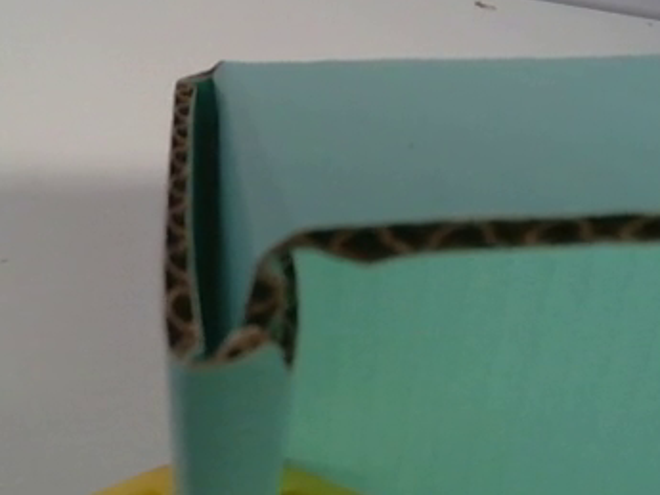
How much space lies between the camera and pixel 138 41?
38.7cm

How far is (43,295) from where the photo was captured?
269 millimetres

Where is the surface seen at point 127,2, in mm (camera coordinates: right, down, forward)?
(-113, -137, 404)

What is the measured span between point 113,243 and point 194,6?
0.192 m

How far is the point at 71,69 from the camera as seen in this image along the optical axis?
35.2 cm

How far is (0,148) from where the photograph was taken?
0.997ft

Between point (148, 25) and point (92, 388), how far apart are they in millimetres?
225

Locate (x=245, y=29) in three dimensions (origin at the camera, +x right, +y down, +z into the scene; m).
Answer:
(-0.050, -0.128, 0.434)

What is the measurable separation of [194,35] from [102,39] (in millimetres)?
56

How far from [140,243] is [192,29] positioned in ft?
0.534

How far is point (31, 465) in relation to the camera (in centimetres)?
23.0

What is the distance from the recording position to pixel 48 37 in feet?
1.184

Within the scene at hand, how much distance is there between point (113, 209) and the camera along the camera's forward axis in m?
0.310

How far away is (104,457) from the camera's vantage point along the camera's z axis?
242 mm

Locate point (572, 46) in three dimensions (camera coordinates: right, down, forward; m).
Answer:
(0.181, -0.152, 0.592)

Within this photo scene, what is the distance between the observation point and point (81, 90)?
34.6 cm
